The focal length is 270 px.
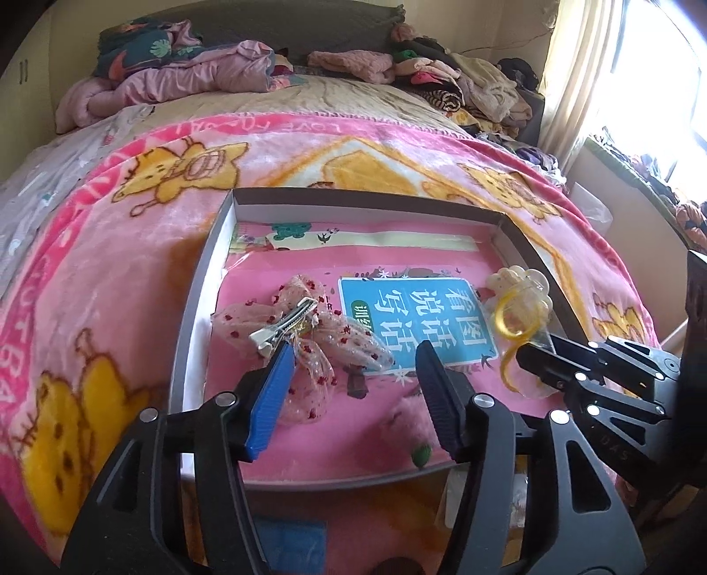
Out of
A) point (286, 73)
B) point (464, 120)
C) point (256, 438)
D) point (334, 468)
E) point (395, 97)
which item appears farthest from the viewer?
point (464, 120)

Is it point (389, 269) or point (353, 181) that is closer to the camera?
point (389, 269)

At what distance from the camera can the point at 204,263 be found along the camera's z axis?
0.166 m

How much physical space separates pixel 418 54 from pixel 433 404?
1.792 meters

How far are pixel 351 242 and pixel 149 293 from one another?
7.31 inches

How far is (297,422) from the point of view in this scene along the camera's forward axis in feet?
0.437

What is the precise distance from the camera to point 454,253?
0.270 meters

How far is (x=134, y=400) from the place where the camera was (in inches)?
4.82

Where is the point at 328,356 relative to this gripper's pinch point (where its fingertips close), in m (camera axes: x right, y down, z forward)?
(-0.014, 0.008, 0.021)

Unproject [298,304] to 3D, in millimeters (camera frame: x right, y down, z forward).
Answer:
(-33, 14, 163)

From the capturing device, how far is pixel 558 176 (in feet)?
3.305

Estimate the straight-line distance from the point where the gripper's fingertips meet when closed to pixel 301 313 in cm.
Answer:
4.3

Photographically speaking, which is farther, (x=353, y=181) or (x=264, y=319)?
(x=353, y=181)

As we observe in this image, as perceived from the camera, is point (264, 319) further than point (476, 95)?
No

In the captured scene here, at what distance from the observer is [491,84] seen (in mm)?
1144

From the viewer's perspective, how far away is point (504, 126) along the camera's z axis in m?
1.314

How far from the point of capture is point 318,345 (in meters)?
0.151

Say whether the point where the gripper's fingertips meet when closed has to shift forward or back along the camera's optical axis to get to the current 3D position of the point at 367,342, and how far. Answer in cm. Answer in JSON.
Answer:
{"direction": "forward", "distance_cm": 3.1}

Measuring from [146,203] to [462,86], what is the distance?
1672 millimetres

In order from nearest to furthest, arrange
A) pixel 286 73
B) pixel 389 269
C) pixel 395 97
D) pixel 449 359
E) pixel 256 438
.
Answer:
pixel 256 438, pixel 449 359, pixel 389 269, pixel 395 97, pixel 286 73

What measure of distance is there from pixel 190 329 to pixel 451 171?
461mm

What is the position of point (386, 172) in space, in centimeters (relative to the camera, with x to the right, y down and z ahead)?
(5.0, -16.2, 37.8)

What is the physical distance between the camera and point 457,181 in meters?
0.408

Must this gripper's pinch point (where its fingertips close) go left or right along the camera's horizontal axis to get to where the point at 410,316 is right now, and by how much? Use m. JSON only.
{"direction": "right", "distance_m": 0.044}

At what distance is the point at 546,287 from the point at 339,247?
0.652 ft

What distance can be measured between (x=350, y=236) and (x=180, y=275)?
159mm

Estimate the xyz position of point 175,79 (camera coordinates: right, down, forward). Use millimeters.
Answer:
(-714, -812, 684)
